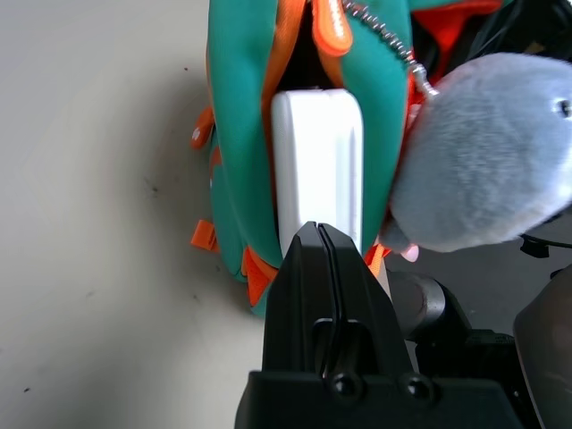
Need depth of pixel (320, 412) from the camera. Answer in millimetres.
Pixel (320, 412) sits about 56 mm away.
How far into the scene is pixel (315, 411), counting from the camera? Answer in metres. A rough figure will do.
Roughly 0.06 m from the viewpoint.
